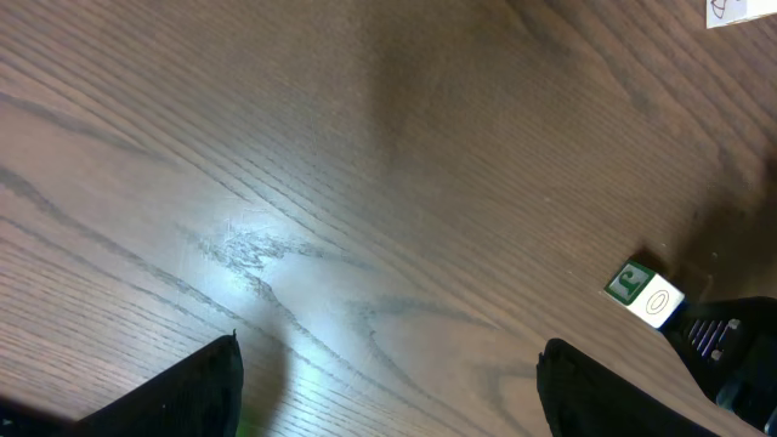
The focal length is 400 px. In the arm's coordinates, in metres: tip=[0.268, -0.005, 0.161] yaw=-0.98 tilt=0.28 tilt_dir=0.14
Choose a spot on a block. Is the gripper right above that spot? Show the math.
Block: at (640, 290)
Where the gripper would land: (357, 217)
Offset right in the image ≈ 0.191 m
Offset up in the image ≈ -0.046 m
Image right, in the arm's axes = (cos(yaw), sin(yaw)) = (cos(-0.98), sin(-0.98)) = (0.557, -0.830)
Image up, in the arm's axes = (-sin(yaw), cos(yaw)) = (0.830, 0.557)
Move = offset right × image right + offset up × image up = 0.191 × (0.557, -0.830) + (-0.046) × (0.830, 0.557) = (0.068, -0.184) m
Target = tip + move = (0.268, -0.005) + (0.068, -0.184) = (0.336, -0.189) m
Distance to move = √(0.068² + (-0.184)²) = 0.196 m
Lined up (within 0.02 m)? 0.196 ≥ 0.02, so no
